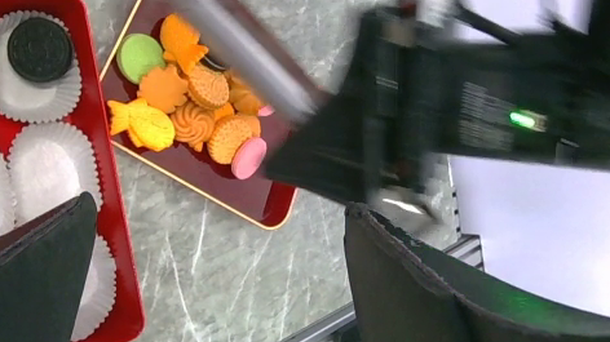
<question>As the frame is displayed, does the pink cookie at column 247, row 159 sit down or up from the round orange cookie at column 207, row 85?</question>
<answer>Down</answer>
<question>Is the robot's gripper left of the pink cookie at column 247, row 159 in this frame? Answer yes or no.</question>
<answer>Yes</answer>
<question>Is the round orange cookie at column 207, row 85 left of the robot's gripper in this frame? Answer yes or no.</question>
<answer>Yes</answer>
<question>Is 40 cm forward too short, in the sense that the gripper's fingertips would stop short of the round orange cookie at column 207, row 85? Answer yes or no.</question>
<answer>No</answer>
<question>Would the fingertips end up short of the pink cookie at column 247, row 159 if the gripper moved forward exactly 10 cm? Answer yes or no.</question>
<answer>Yes</answer>
